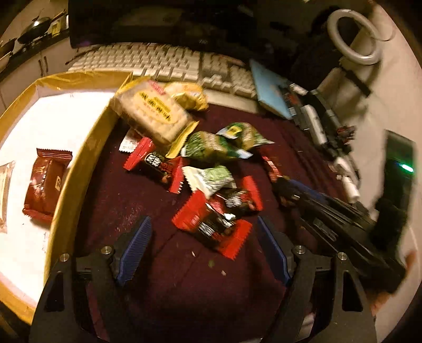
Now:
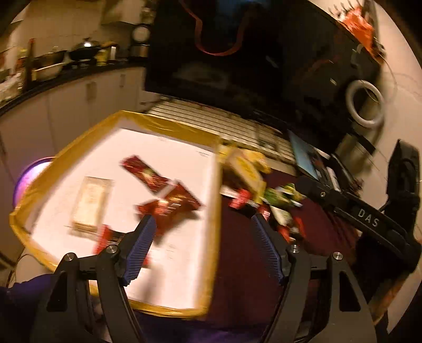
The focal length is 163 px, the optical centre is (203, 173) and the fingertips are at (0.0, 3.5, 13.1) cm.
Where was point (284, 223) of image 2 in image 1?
[209, 192]
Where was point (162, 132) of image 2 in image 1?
[74, 87]
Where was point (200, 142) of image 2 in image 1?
[111, 86]
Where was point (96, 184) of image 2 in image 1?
[3, 172]
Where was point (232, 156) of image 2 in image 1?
[130, 92]
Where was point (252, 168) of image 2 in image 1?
[171, 105]
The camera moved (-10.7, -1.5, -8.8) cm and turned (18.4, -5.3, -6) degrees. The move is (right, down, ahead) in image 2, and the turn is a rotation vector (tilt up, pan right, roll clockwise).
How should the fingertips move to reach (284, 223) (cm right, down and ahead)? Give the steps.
Match in image 1: (209, 192)
Lens distortion: too large to triangulate
Estimated depth ~ 21.2 cm
Right of the camera ~ 12.1 cm
Down from the camera ~ 7.5 cm
Offset = (right, down, depth) - fingertips = (12.1, 7.5, 21.2) - (0.0, 3.5, 13.1) = (12.1, 4.0, 8.1) cm
Between the fingers? no
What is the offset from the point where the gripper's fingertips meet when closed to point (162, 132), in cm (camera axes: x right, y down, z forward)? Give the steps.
Match in image 1: (74, 87)
Lens distortion: too large to triangulate
Estimated depth ~ 33.9 cm
Right of the camera ~ -8.9 cm
Down from the camera ~ -8.9 cm
Offset = (right, down, depth) - fingertips = (-8.9, -8.9, 33.9) - (0.0, 3.5, 13.1) = (-8.9, -12.4, 20.8) cm
Between the fingers? no
